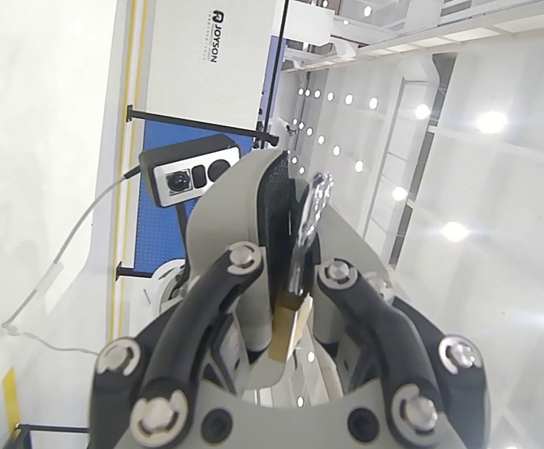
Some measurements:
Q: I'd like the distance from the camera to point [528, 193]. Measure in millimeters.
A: 5128mm
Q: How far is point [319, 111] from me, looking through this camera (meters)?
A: 11.004m
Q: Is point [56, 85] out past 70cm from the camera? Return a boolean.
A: false
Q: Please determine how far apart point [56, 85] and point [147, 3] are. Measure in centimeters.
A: 285.6cm
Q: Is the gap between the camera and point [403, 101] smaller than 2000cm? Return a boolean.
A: true
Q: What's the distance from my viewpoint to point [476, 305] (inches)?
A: 241.0in
